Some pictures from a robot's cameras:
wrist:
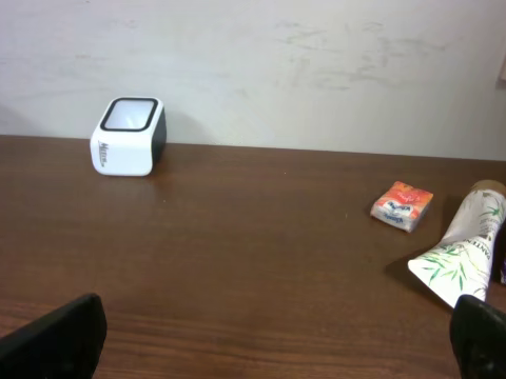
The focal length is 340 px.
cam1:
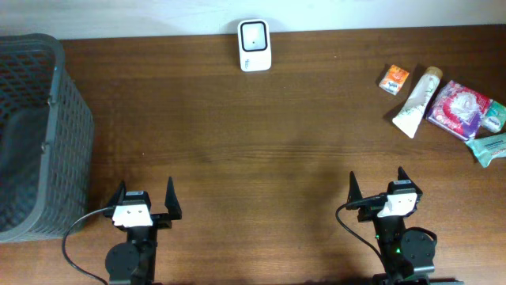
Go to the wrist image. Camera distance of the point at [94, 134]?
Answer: 51.5 cm
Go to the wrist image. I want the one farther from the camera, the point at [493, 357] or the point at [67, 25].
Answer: The point at [67, 25]
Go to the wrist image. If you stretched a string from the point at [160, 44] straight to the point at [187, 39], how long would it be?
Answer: 4.8 cm
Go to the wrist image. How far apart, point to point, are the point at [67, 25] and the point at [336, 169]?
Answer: 50.0 cm
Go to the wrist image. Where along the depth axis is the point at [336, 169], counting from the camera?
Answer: 55.6 cm
